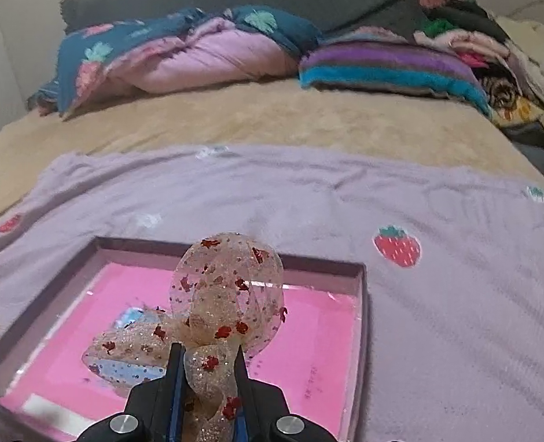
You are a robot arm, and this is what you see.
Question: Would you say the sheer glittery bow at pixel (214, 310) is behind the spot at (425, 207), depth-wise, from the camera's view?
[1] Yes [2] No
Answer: 2

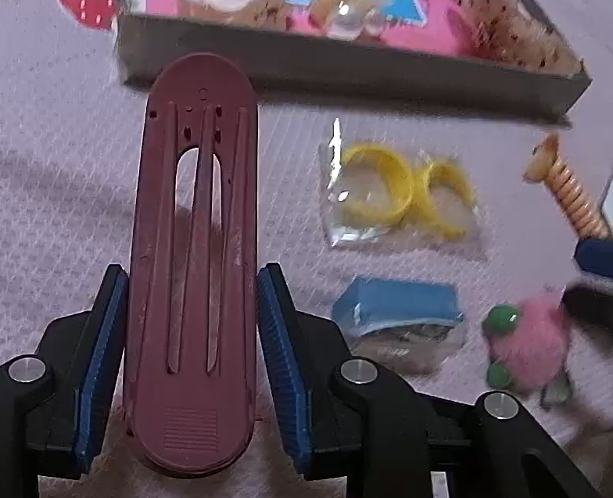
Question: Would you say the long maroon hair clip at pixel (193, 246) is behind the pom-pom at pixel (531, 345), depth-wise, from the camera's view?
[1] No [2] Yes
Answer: 1

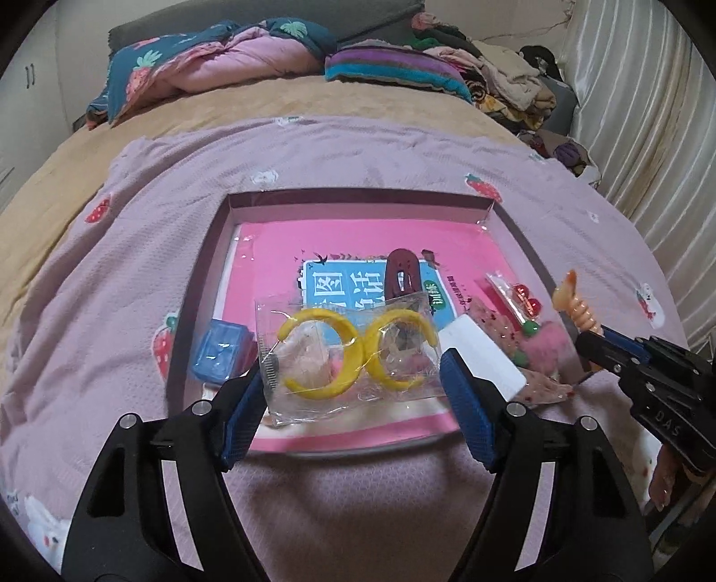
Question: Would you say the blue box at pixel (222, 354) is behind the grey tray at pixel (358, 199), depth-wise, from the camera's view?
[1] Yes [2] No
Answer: 2

